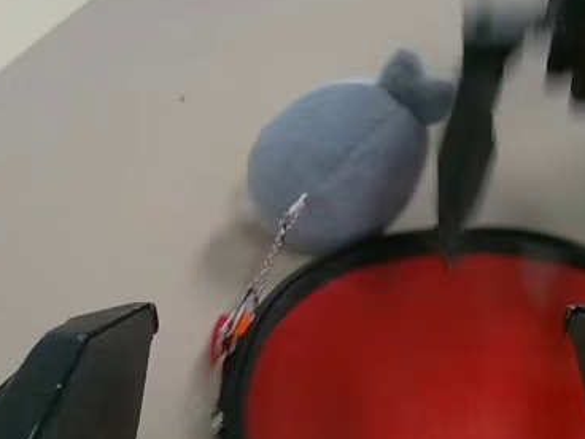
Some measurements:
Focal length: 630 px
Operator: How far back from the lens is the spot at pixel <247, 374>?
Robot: About 0.235 m from the camera.
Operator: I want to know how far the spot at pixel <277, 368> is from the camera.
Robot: It's about 0.237 m away.
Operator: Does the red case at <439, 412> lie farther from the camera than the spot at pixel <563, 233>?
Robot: no
